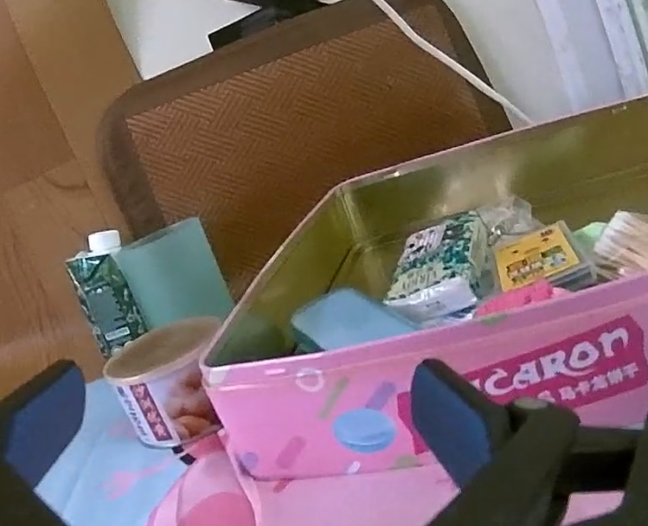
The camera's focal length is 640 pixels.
Prompt: What depth would a depth sensor at the camera report for the surface at (x=362, y=323)? No need to be exact.
Response: approximately 36 cm

Prompt: Tell me how far into the scene the surface at (x=23, y=106) sits, measured from the camera. No need to be exact.
Response: approximately 53 cm

Prompt: Which is further into the scene, the surface at (x=624, y=165) or the surface at (x=231, y=390)?
Response: the surface at (x=624, y=165)

Prompt: what is distance of the surface at (x=362, y=112) to the camera
No need to be exact.
Response: approximately 57 cm

